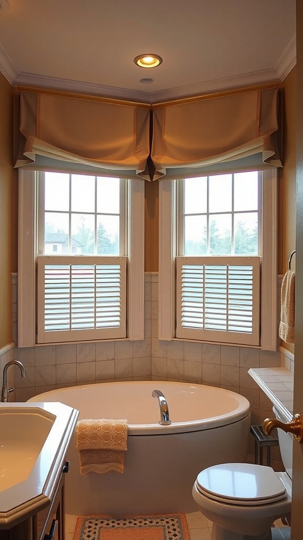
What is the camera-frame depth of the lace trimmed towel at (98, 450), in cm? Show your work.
Opposite edges: (101, 419), (101, 474)
Actual size across the line of sight ~ 31.5 cm
Apparent size = 474 - 419 = 55 px
Focal length ~ 440 px
Distance = focal length * actual size / apparent size = 440 * 31.5 / 55 = 252.0 cm
